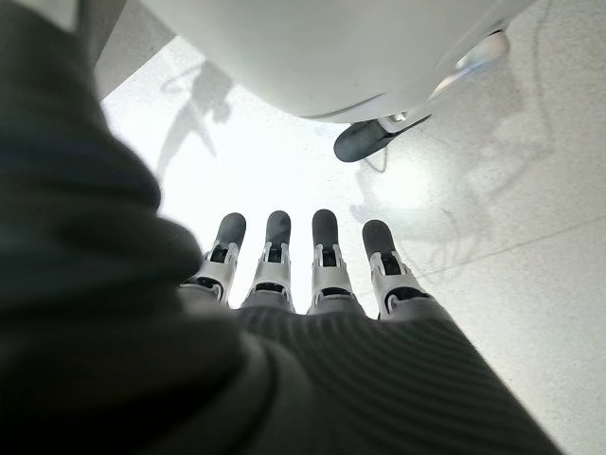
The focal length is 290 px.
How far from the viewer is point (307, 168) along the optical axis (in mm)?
648

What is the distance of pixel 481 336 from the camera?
2.033 ft

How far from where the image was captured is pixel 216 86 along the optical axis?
2.189ft

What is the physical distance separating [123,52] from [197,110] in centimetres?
22.5

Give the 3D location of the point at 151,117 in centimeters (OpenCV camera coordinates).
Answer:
(-30.7, -21.6, 70.3)

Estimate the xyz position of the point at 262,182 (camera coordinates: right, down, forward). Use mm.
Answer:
(-46, -61, 668)

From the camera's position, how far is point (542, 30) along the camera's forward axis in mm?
543

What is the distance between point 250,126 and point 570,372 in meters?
0.815

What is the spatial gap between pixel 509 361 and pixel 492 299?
132mm

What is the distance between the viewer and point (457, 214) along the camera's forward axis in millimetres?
605

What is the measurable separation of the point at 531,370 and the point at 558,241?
0.865ft

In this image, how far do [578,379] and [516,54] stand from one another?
637 millimetres

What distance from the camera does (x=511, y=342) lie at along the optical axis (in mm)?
611

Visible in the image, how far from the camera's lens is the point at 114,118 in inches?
28.33

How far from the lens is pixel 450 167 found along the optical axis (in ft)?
1.962

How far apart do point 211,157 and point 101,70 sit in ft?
1.107

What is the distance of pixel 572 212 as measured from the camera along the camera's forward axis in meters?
0.569

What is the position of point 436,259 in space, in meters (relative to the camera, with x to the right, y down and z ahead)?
(0.315, 0.103, 0.620)
